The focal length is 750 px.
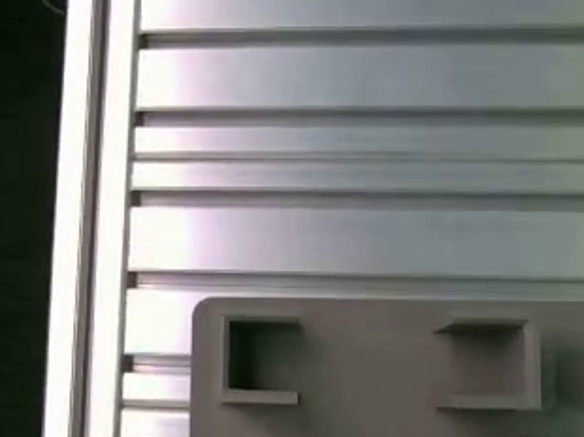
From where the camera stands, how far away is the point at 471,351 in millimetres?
336

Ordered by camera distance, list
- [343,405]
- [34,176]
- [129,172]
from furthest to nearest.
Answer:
[34,176] > [129,172] > [343,405]

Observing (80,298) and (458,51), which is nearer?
(80,298)

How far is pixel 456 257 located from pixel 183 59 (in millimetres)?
161

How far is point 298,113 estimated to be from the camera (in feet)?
1.214

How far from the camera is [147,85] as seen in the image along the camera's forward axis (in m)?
0.371

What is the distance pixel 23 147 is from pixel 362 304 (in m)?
1.004

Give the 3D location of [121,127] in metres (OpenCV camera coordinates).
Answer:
(-0.083, -0.044, 0.363)

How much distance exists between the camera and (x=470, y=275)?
35.2 centimetres

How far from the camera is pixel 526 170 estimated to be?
364 millimetres

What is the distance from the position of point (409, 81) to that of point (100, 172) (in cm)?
15.3

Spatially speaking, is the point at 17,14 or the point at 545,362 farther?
the point at 17,14

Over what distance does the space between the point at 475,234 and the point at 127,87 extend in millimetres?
179

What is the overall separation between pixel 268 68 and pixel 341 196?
73 millimetres

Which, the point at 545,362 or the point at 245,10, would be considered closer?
the point at 545,362

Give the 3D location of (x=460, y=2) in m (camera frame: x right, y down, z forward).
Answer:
(0.078, -0.101, 0.381)

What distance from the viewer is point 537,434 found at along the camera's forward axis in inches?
12.99

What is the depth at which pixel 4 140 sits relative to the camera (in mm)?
1214

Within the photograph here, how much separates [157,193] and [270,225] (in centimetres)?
5.7

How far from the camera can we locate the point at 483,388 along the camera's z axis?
33.3cm

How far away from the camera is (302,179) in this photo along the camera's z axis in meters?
0.362

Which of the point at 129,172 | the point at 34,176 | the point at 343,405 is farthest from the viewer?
the point at 34,176

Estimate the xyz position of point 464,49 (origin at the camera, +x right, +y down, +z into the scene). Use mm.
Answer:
(79, -78, 377)
